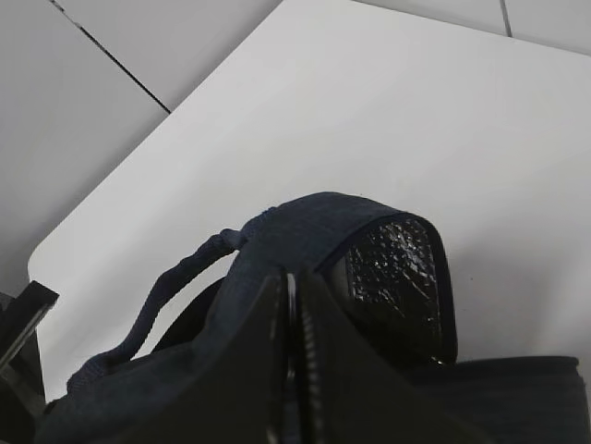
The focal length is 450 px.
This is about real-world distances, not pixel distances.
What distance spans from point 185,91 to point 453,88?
0.453 metres

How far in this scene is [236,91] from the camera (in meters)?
0.659

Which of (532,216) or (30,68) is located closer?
(532,216)

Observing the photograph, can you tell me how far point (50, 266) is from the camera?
676 millimetres

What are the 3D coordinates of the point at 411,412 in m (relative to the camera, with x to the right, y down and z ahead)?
(0.016, 0.028, 0.063)

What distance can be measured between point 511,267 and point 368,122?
21.6 centimetres

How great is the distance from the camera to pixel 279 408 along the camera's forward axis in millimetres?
65

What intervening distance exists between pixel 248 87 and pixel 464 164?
36.3 cm

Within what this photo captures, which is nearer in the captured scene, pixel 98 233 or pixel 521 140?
pixel 521 140

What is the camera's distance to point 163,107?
732mm

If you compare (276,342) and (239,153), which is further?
(239,153)

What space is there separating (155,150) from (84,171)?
125 millimetres

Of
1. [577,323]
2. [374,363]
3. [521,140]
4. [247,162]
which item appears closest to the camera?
[374,363]

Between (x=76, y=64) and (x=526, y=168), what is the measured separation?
583mm

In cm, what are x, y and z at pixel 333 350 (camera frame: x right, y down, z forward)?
(0.6, 2.6, 8.1)

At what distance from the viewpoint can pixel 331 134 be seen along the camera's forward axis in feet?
1.624

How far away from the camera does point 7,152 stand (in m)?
0.647

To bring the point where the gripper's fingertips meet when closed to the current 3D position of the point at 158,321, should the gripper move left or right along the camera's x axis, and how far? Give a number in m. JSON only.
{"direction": "left", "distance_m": 0.146}

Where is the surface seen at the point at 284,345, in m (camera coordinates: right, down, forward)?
(-0.002, 0.027, 0.087)

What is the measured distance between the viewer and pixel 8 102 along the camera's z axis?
2.011 ft

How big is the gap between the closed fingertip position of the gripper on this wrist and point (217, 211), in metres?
0.422

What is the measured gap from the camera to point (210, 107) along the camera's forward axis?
67.6 cm

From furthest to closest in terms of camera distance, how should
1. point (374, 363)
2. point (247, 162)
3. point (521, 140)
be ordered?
point (247, 162)
point (521, 140)
point (374, 363)

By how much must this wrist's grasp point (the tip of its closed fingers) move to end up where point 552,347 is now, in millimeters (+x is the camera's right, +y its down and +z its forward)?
(157, 61, 159)

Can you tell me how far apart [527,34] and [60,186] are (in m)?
0.664

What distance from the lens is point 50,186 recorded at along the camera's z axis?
70.5cm

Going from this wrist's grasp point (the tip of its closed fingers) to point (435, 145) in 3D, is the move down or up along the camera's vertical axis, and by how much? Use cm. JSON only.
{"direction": "up", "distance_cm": 7.9}
